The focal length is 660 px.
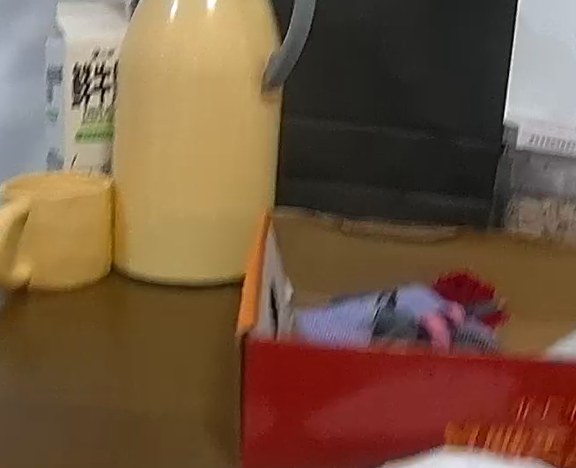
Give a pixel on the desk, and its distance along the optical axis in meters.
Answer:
(10,427), 0.306 meters

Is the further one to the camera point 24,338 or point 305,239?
point 305,239

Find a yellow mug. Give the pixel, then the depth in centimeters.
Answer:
[48,229], 48.5 centimeters

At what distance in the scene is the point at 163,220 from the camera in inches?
20.10

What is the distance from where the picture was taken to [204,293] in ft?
1.667

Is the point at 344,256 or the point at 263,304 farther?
the point at 344,256

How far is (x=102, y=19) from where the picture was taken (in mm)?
578

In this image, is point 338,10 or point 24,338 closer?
point 24,338

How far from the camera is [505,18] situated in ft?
1.970

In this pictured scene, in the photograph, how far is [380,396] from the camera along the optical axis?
0.263 metres

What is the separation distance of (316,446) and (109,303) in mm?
256

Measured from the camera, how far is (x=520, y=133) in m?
0.588

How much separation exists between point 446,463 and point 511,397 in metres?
0.040

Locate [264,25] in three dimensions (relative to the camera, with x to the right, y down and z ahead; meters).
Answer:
(-0.020, -0.166, 0.503)

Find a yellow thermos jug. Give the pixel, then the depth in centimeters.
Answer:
(198, 130), 49.6 centimeters

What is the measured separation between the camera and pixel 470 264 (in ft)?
1.590

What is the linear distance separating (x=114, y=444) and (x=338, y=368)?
0.122 meters

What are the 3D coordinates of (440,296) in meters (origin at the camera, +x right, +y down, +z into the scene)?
(0.107, 0.043, 0.452)

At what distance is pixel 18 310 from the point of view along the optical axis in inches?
17.93

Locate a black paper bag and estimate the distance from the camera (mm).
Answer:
(401, 77), 629 mm

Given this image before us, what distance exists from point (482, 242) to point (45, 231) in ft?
1.088
